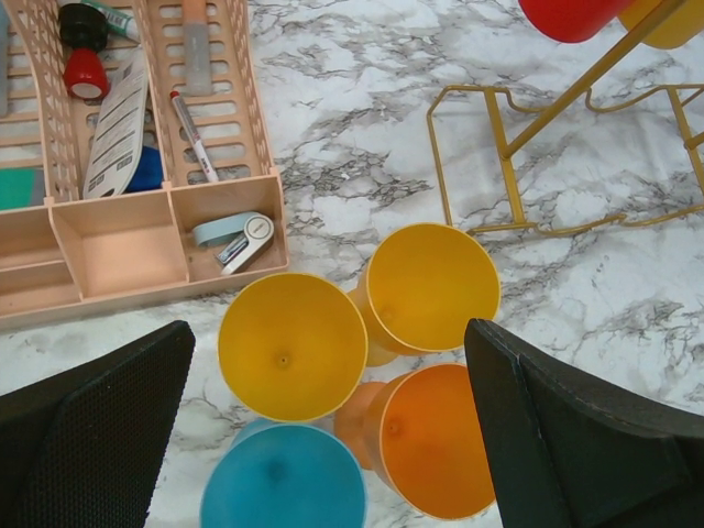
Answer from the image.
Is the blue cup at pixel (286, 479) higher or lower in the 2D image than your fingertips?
In the 2D image, the blue cup at pixel (286, 479) appears lower than the fingertips.
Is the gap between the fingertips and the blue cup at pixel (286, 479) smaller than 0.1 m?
no
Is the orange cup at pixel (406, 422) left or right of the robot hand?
Pretty sure it's right.
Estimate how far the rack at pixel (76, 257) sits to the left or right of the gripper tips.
0.203 m to the left to line up with the rack at pixel (76, 257).
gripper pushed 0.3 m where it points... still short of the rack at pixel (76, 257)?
no
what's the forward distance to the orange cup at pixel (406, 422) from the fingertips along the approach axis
0.067 m forward.
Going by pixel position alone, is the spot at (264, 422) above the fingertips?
No.
